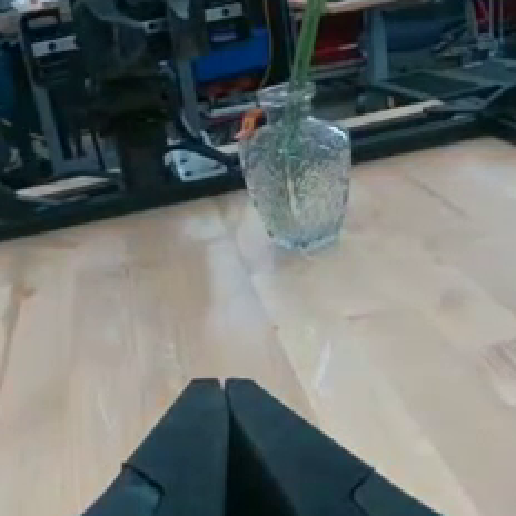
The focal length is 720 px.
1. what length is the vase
Looks like 5.1 inches.
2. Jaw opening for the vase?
roughly 3.3 inches
